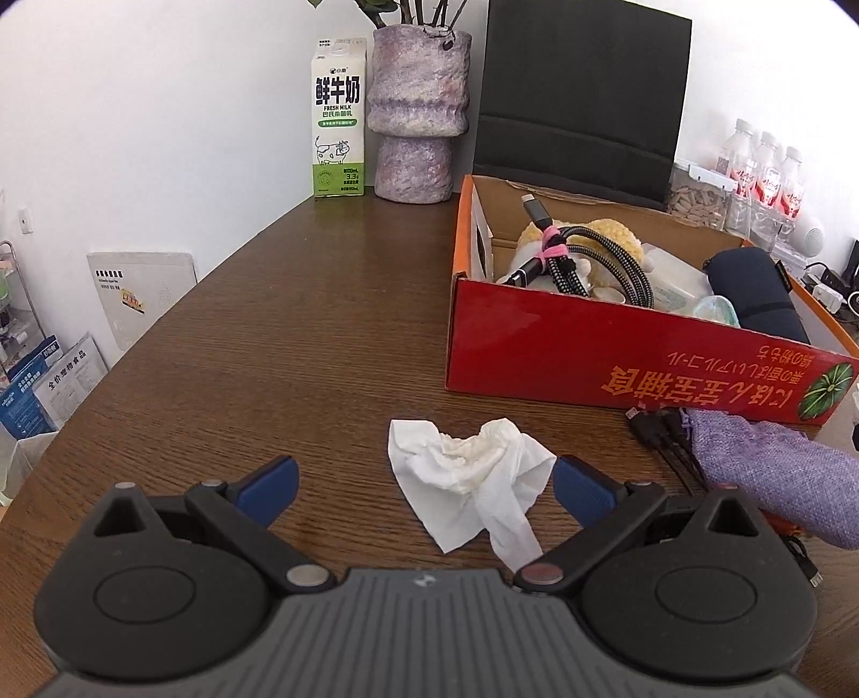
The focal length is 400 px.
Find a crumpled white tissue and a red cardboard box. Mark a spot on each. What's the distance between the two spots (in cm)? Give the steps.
Crumpled white tissue: pixel (473, 473), depth ≈ 15.4 cm
Red cardboard box: pixel (591, 344), depth ≈ 18.6 cm
Offset across the image ≈ 8.2 cm
Depth offset = 18.6 - 15.4 = 3.2 cm
Distance = √(offset across the image² + depth offset²) = √(8.2² + 3.2²) = 8.8 cm
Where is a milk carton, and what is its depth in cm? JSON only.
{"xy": [340, 118], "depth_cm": 45.2}
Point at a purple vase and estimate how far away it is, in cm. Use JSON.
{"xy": [419, 108], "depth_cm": 41.1}
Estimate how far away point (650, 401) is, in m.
0.21
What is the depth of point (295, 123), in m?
0.54
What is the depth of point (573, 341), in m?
0.19
